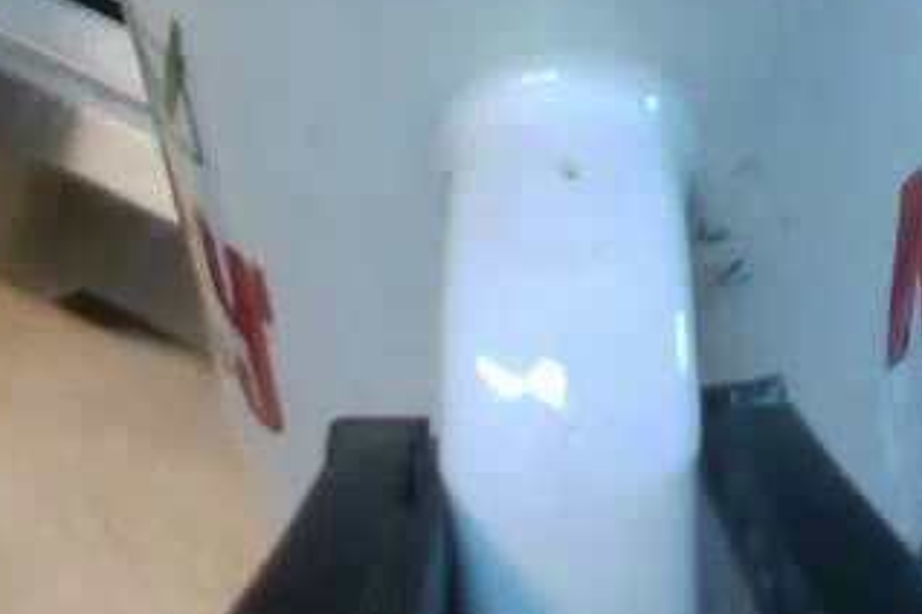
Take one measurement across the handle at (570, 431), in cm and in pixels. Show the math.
Physical span ≈ 1.5 cm
Edges: (436, 431), (697, 431)
Apparent span = 697 − 436 = 261 px
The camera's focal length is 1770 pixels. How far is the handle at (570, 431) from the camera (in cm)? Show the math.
Depth = focal length × physical span ÷ apparent span = 1770 × 1.5 ÷ 261 = 10.2 cm
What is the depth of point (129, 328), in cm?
32.3
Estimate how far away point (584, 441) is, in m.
0.103
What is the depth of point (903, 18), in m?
0.141
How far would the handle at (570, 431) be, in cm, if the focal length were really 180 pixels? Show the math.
Depth = focal length × physical span ÷ apparent span = 180 × 1.5 ÷ 261 = 1.0 cm
